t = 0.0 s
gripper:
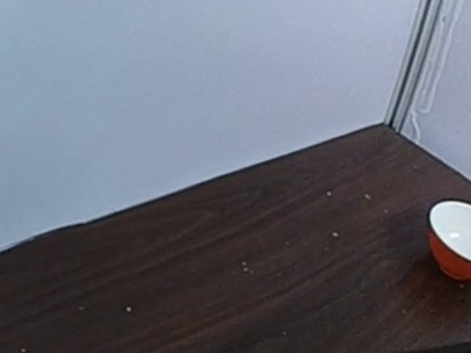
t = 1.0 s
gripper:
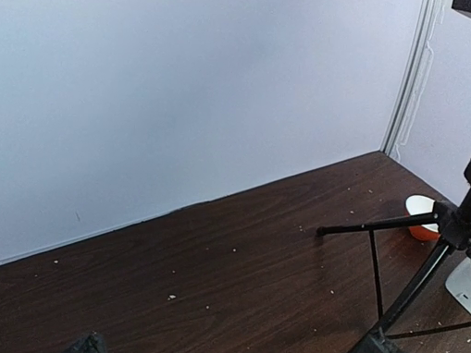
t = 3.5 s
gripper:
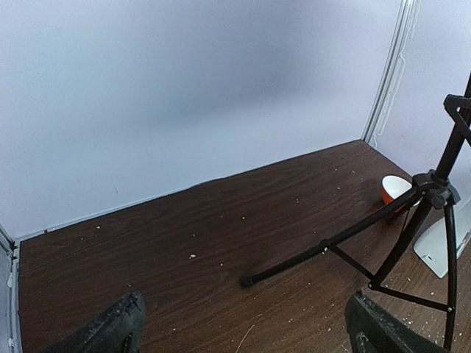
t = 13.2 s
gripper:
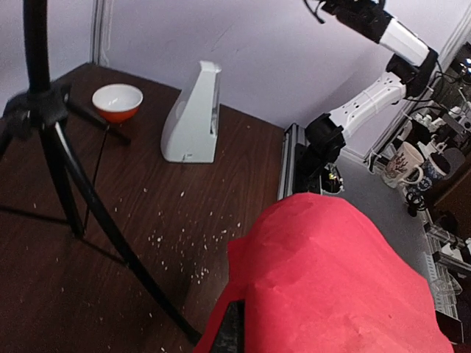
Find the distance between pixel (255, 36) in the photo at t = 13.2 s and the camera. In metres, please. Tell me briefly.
It's roughly 0.595m from the lens.

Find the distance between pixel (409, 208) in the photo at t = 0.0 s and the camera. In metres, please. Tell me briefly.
The depth is 0.748m.

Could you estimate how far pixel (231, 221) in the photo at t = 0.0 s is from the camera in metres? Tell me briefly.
It's 0.655m away.

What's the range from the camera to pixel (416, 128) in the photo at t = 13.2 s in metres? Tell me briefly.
1.040m, roughly.

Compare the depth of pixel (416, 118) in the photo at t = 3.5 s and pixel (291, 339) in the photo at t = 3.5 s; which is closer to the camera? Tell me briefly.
Pixel (291, 339) in the photo at t = 3.5 s is closer.

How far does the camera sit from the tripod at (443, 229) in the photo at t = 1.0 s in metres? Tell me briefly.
0.257m, roughly.

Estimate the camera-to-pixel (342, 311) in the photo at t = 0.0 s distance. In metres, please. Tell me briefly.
Estimated at 0.564m.

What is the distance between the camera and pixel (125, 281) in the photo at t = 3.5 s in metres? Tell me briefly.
Close to 0.374m.

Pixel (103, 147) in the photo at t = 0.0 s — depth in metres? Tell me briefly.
About 0.586m from the camera.

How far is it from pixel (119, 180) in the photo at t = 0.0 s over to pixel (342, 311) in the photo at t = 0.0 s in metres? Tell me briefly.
Just about 0.290m.

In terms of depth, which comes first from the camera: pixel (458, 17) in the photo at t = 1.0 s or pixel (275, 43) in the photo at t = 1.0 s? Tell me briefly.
Pixel (275, 43) in the photo at t = 1.0 s, it seems.

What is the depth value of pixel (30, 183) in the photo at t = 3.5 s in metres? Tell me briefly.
The camera is 0.361m from pixel (30, 183) in the photo at t = 3.5 s.

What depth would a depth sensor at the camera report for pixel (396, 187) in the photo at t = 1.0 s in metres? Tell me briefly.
I'd say 0.728m.

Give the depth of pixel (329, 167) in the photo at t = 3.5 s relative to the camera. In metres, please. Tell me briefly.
0.692m.

